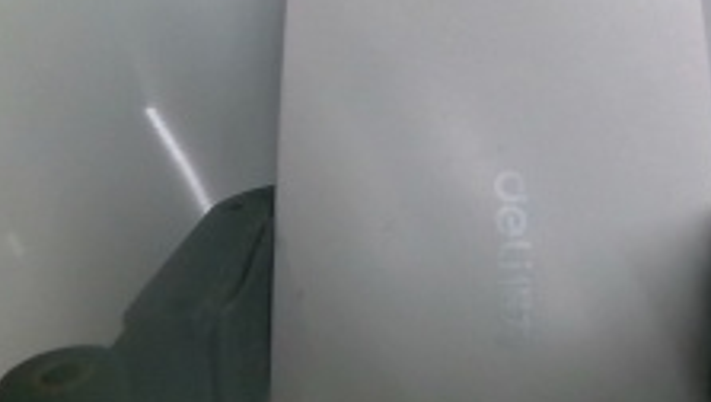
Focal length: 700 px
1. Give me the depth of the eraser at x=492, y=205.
The eraser at x=492, y=205 sits about 8.7 cm away.
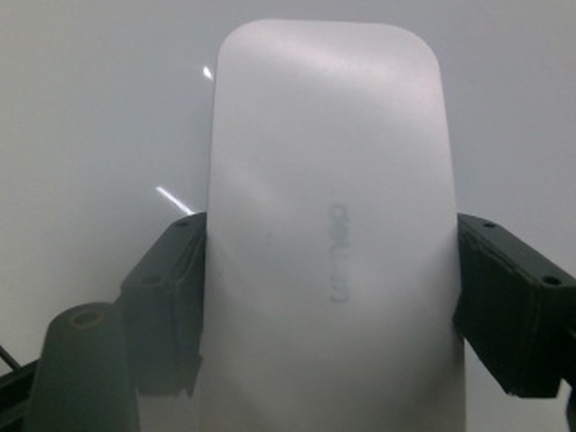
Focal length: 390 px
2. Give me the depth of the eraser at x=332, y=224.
The eraser at x=332, y=224 sits about 8.8 cm away.
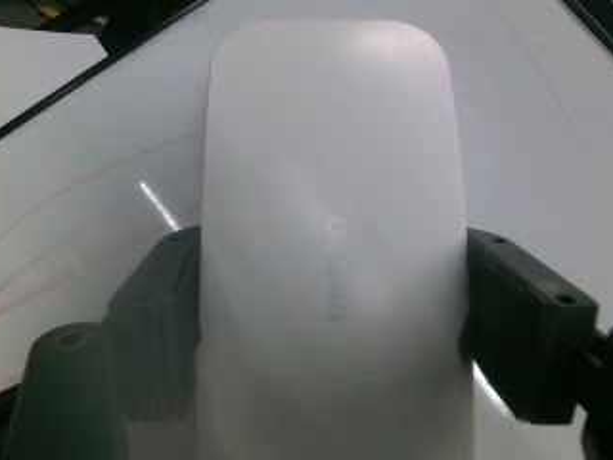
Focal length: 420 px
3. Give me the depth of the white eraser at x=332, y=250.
The white eraser at x=332, y=250 sits about 9.0 cm away.
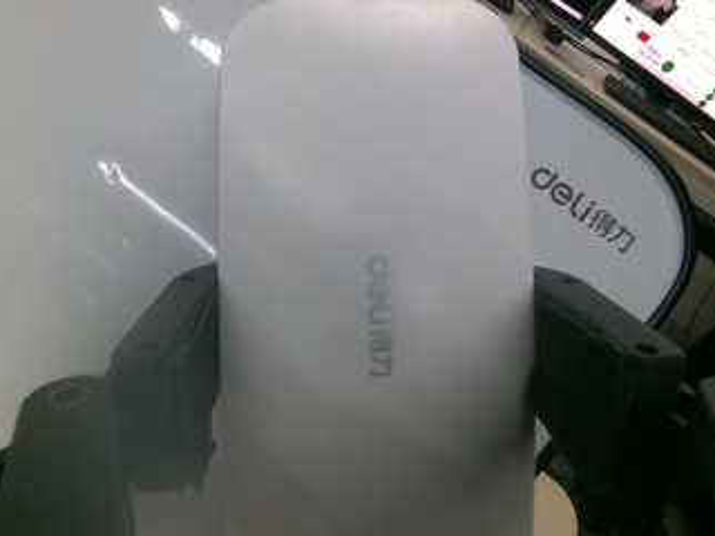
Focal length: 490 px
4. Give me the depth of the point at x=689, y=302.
The point at x=689, y=302 sits about 124.0 cm away.
